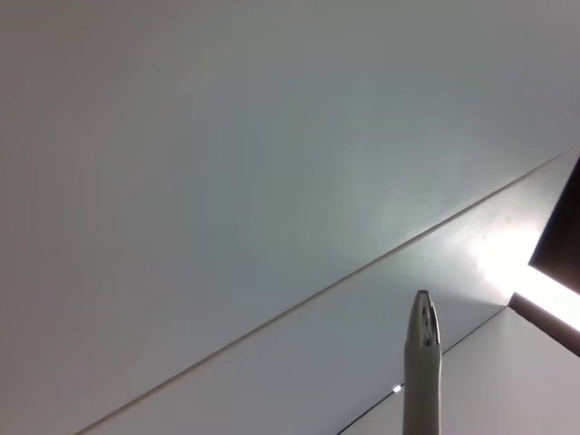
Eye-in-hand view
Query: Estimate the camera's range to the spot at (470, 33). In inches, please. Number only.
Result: 20.0
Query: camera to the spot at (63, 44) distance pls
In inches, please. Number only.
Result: 11.5
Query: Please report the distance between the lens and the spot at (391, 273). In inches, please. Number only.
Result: 26.5
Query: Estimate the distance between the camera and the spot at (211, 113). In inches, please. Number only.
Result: 14.6
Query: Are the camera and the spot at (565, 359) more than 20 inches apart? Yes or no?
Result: Yes.
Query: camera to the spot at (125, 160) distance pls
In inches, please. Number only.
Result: 13.7
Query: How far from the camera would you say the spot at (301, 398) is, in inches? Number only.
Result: 27.8
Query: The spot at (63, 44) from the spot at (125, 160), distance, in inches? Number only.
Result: 3.2
